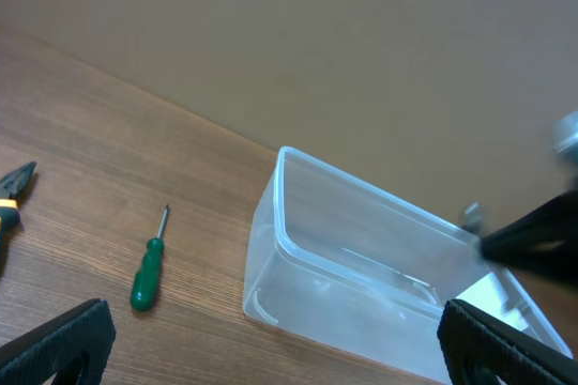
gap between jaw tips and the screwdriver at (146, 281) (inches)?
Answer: approx 8 inches
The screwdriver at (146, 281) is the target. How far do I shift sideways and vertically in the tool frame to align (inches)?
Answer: Move 4 inches left and 4 inches down.
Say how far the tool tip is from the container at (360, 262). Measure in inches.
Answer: I estimate 15 inches.
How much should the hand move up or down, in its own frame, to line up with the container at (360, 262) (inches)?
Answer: Move 8 inches down.
